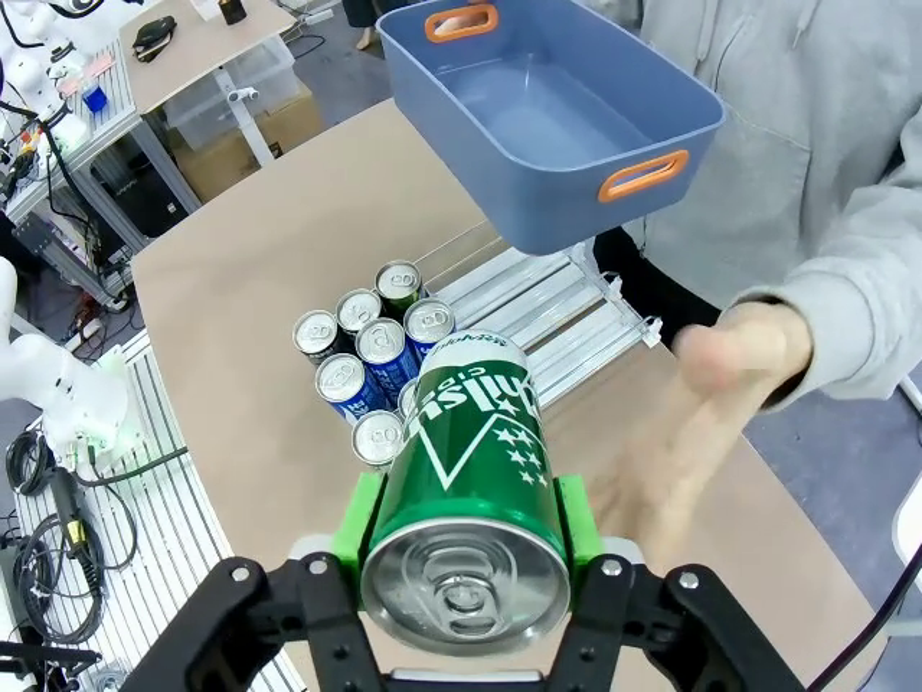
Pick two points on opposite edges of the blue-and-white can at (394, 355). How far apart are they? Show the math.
Physical span: about 4.4 cm
Endpoints: (371, 371), (408, 347)
Span in pixels = sqrt((408 - 371)^2 + (371 - 347)^2) = 44 px
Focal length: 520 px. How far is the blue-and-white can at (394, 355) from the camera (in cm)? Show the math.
Depth = focal length * physical span / span in pixels = 520 * 4.4 / 44 = 52.0 cm
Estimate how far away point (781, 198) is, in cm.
42.9
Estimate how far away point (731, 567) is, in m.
0.503
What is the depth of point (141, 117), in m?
1.334
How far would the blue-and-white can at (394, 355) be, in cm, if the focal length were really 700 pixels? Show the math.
Depth = focal length * physical span / span in pixels = 700 * 4.4 / 44 = 70.0 cm
